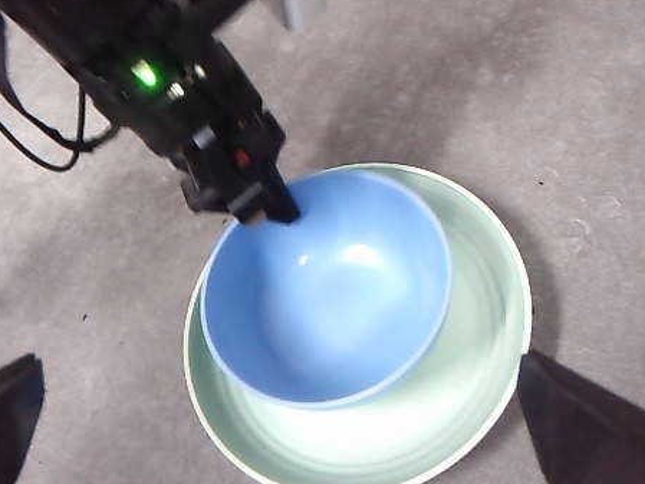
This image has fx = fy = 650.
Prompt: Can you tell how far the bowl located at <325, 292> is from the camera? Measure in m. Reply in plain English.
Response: From the viewpoint of this photo, the bowl located at <325, 292> is 0.389 m away.

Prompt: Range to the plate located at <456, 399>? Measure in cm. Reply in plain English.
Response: The plate located at <456, 399> has a depth from the camera of 34.6 cm.

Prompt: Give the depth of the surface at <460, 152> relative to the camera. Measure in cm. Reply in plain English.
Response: Along the camera's viewing axis, the surface at <460, 152> is 42.3 cm out.

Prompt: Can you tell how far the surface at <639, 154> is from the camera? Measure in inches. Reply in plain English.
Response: The surface at <639, 154> sits 15.1 in from the camera.

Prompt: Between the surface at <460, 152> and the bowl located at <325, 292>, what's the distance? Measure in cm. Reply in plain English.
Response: The segment joining the surface at <460, 152> and the bowl located at <325, 292> has a length of 12.8 cm.

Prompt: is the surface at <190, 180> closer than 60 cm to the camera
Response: yep

